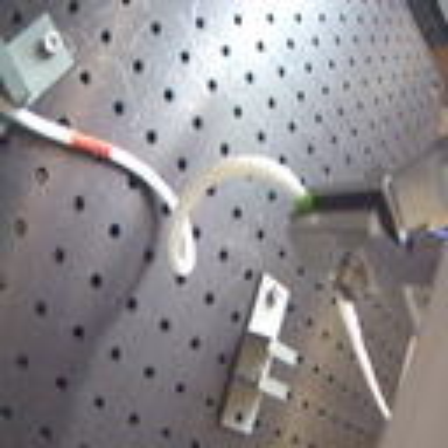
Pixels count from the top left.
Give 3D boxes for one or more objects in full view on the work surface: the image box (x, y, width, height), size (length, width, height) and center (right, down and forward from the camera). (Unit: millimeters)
- metal bracket: [220, 273, 78, 161]; [89, 35, 29]; [31, 74, 255] mm

